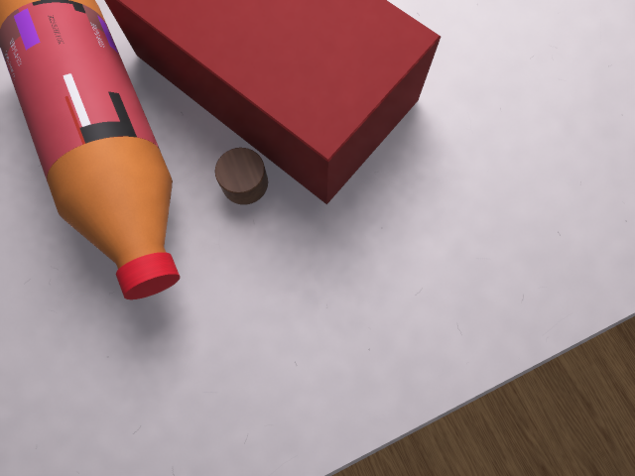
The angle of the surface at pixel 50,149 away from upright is 57 deg.
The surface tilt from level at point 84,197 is 32 deg.
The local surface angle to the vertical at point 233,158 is 90 deg.
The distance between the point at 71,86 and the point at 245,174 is 10.1 centimeters.
